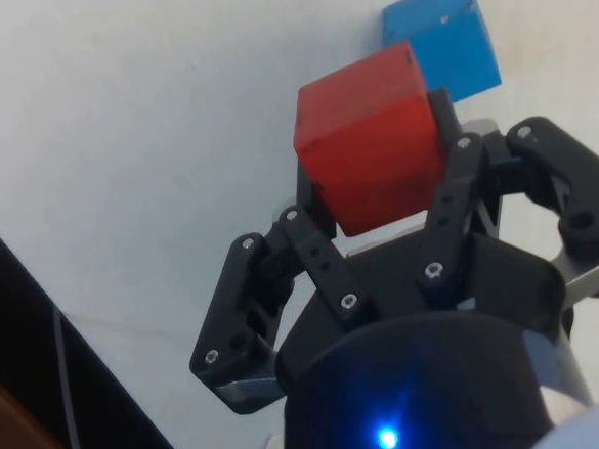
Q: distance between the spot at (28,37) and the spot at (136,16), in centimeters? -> 7.6 centimetres
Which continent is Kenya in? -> Africa
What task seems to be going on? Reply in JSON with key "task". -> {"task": "picking up or stacking blocks"}
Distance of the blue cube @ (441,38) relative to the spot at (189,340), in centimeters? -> 40.3 centimetres
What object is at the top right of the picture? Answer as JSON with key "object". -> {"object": "blue cube"}
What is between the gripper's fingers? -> a red cube
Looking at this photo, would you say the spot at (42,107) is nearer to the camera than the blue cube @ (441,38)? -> no
